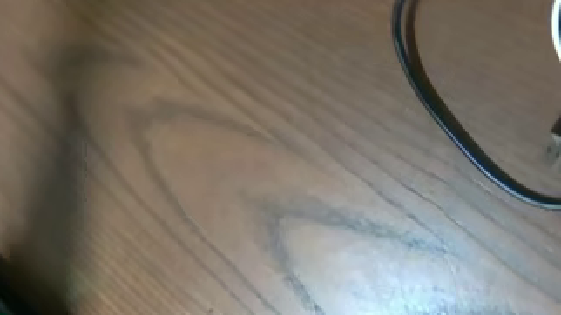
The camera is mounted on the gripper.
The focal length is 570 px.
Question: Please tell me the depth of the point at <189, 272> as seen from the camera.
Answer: Approximately 13.2 inches

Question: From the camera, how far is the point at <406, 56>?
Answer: Approximately 10.5 inches

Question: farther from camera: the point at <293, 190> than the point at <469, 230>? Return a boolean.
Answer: True

